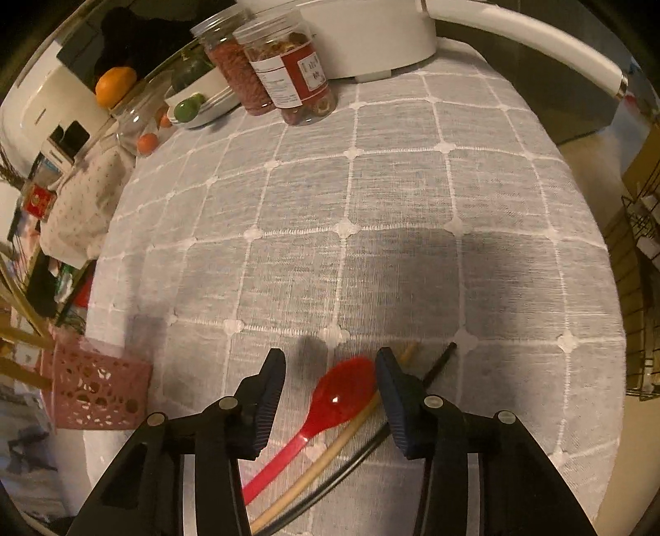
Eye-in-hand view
Q: The spot at pixel [478, 382] vs the spot at pixel [440, 261]: is the first one nearer the camera?
A: yep
Q: depth from camera for the spot at pixel [352, 252]
(Unit: centimeters) Tell me briefly.
A: Approximately 15.5 centimetres.
Q: What's the distance from my viewpoint to the spot at pixel [286, 124], in centimeters? Tell me briefly.
A: Close to 21.7 centimetres.
Q: How far does the camera sit from the spot at pixel [353, 348], in centimeters? Tell me briefly.
A: Estimated at 13.7 centimetres.
Q: Hey, which is nearer the camera, the spot at pixel [298, 158] or the spot at pixel [463, 311]? Tell me briefly.
A: the spot at pixel [463, 311]
